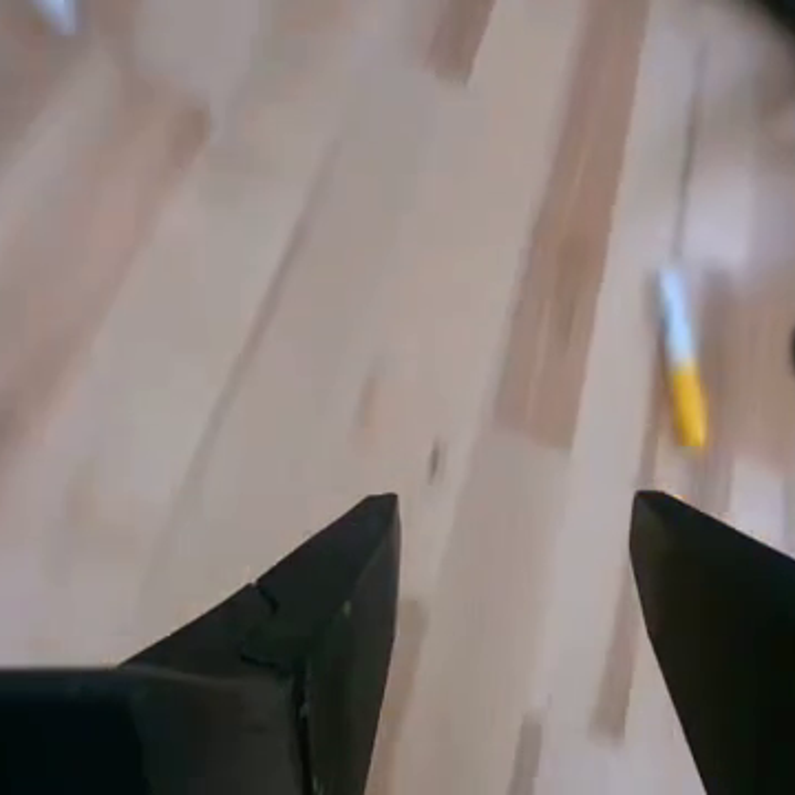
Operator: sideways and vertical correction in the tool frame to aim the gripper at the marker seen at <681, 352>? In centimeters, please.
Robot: 9.1 cm to the right and 3.4 cm down
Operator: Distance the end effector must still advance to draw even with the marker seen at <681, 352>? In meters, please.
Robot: 0.220 m
